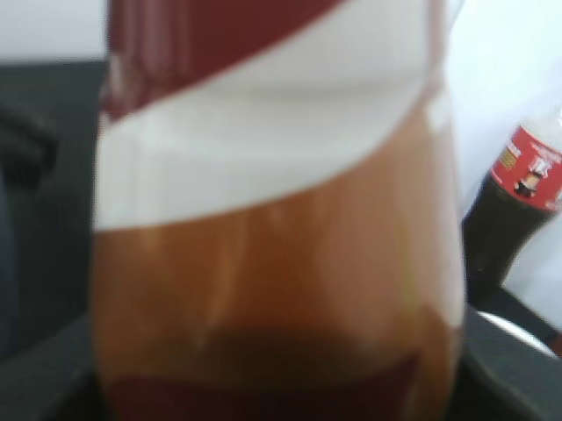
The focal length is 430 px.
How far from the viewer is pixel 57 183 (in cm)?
46.0

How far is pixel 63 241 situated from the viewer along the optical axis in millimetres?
398

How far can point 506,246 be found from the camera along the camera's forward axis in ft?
1.261

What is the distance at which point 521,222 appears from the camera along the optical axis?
1.178 ft

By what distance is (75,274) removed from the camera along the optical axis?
1.220 ft

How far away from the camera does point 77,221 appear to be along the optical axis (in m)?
0.423

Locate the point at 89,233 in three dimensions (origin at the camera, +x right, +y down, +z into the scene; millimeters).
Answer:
(-185, 37, 413)

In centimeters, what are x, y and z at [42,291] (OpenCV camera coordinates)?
(-19.3, 7.8, 35.0)

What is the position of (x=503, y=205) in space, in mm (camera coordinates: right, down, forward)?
(183, 9, 360)

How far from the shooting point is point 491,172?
0.374m

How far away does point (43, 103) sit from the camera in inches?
22.88

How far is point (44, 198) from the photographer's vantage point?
1.434 feet
